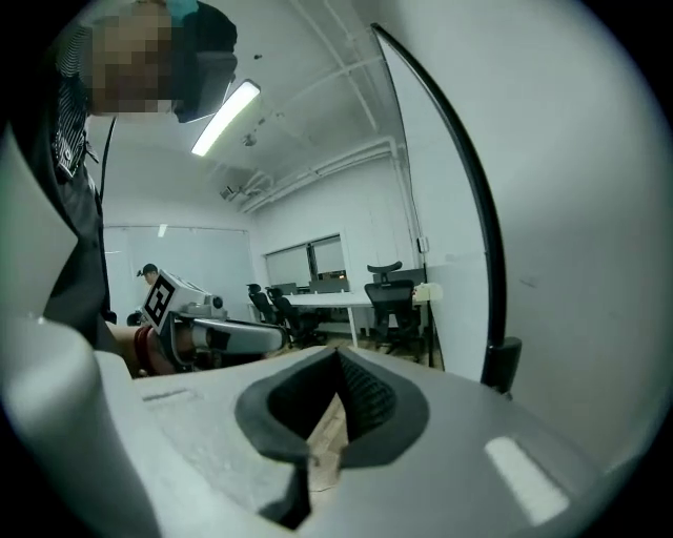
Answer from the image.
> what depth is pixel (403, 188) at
214.3 centimetres
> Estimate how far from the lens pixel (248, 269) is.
338.2 centimetres
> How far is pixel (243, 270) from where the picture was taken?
326.2 centimetres
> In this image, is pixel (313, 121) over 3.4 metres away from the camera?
no
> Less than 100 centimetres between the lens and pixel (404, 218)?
no
